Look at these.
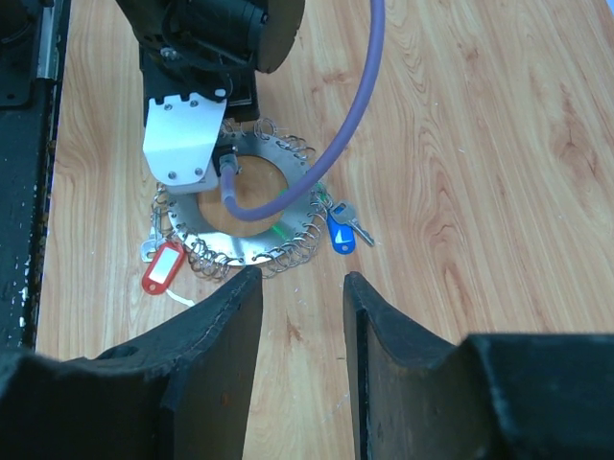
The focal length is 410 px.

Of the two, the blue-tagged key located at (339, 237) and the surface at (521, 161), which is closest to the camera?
The blue-tagged key located at (339, 237)

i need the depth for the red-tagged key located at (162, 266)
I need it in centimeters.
About 35.7 cm

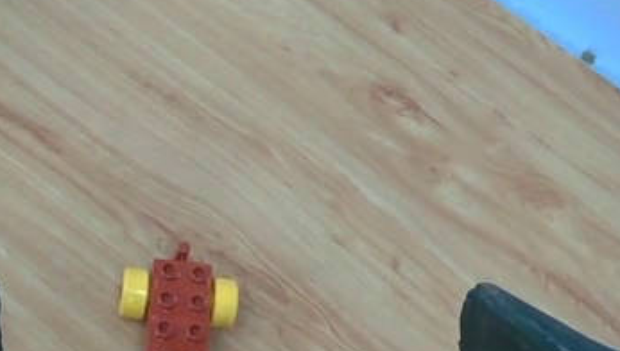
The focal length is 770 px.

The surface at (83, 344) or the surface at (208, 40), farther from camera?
The surface at (208, 40)

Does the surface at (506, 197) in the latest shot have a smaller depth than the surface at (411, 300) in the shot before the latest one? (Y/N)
N

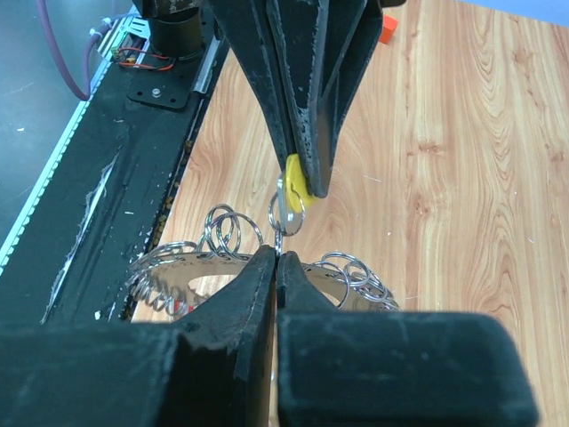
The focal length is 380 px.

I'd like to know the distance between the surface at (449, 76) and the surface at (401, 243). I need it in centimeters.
About 28.3 cm

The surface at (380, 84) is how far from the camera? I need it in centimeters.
About 51.9 cm

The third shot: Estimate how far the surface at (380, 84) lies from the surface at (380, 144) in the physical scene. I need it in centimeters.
About 10.2 cm

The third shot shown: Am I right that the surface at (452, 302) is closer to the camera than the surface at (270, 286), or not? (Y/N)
N

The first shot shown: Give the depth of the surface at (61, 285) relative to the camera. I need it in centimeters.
About 34.6 cm

